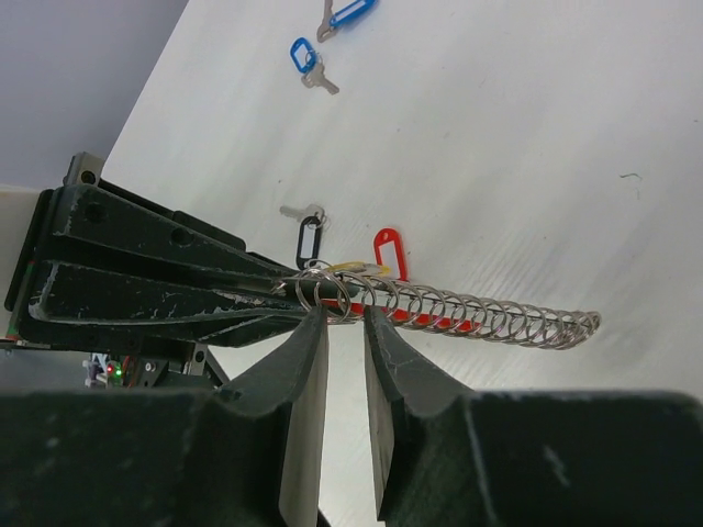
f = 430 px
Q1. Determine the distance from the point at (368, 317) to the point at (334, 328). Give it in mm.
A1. 212mm

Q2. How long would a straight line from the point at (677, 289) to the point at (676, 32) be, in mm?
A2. 151mm

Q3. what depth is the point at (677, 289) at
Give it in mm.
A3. 223mm

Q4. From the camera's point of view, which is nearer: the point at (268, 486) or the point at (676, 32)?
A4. the point at (268, 486)

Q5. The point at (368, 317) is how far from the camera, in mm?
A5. 132mm

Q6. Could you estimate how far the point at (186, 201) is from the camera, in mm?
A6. 489mm

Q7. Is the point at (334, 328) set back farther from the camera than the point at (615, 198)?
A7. yep

